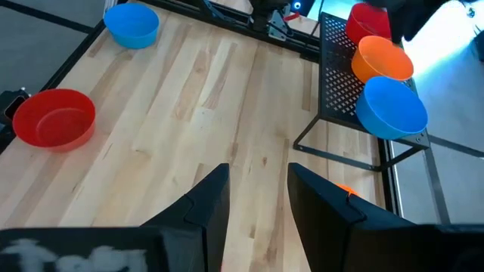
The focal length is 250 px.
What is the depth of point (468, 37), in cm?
294.7
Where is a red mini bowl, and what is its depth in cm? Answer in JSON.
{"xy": [54, 116], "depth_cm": 45.2}
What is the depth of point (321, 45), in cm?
52.8
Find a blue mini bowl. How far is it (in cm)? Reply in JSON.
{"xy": [392, 115], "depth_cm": 44.9}
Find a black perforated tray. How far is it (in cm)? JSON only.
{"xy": [342, 86], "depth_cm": 47.7}
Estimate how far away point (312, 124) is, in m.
0.46
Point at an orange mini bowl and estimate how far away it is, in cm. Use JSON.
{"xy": [380, 59], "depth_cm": 50.3}
